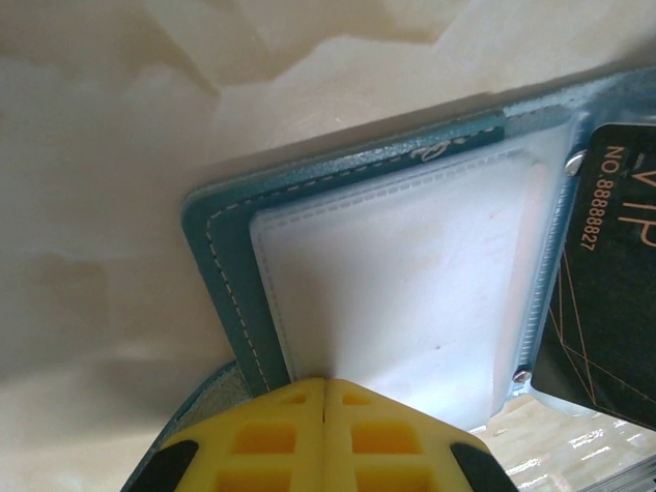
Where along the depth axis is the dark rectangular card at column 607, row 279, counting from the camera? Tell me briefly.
8.9 cm or so.

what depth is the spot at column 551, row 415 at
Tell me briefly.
The camera is 16.6 cm from the spot at column 551, row 415.

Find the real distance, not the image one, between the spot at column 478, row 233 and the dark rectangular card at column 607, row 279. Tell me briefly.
Roughly 3.3 cm in a straight line.

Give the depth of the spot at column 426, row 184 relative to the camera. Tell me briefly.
Looks like 7.2 cm.

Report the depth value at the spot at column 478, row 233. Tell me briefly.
The spot at column 478, row 233 sits about 8.2 cm away.

